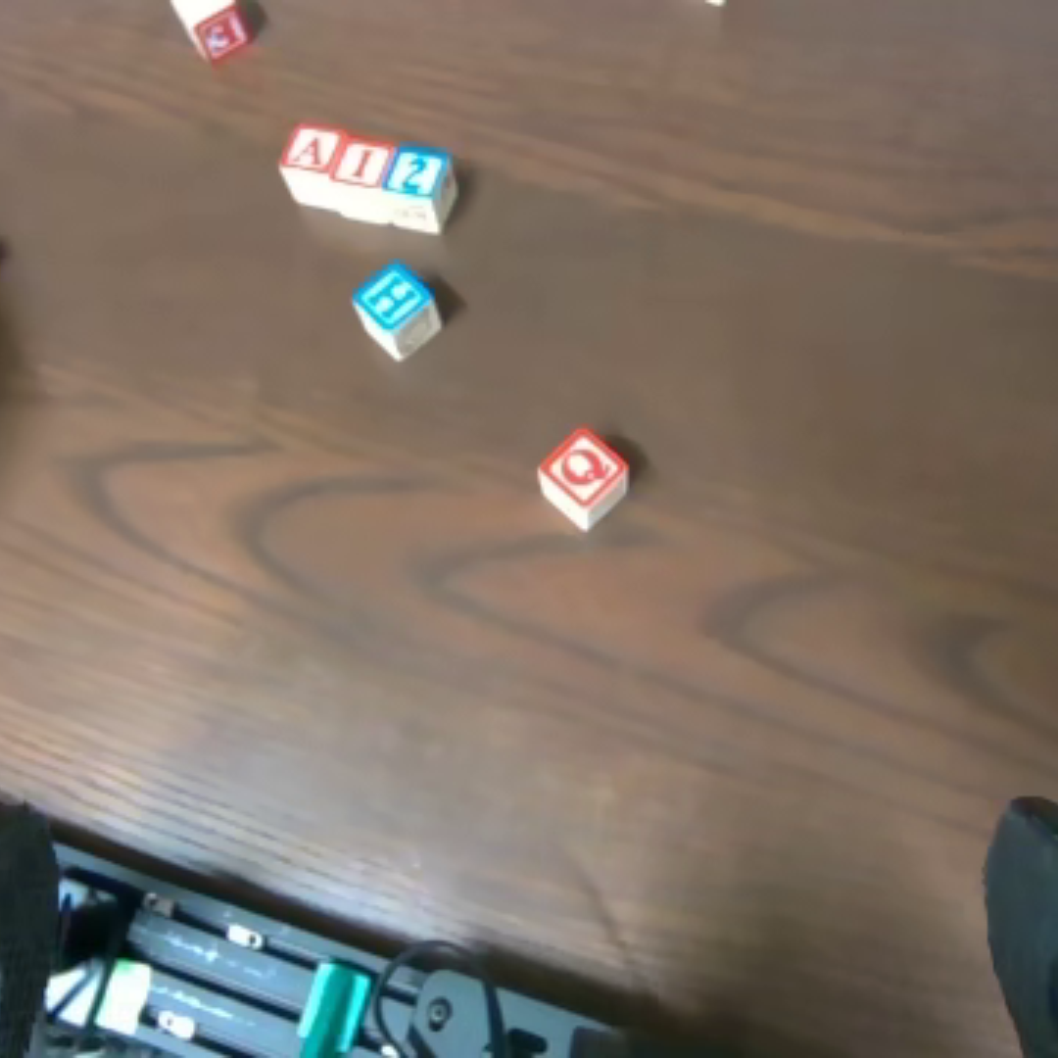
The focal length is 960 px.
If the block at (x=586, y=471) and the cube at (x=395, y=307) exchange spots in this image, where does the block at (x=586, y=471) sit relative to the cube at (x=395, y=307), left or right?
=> left
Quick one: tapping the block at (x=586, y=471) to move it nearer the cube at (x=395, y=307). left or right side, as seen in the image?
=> right
